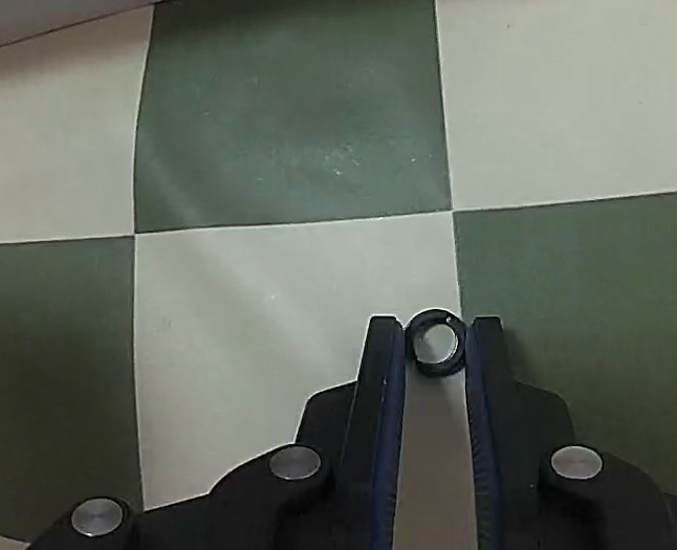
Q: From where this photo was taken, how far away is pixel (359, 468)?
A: About 3.3 in.
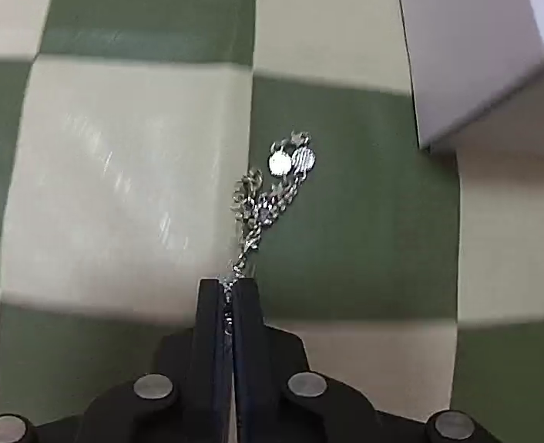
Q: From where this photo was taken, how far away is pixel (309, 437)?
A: About 3.0 in.
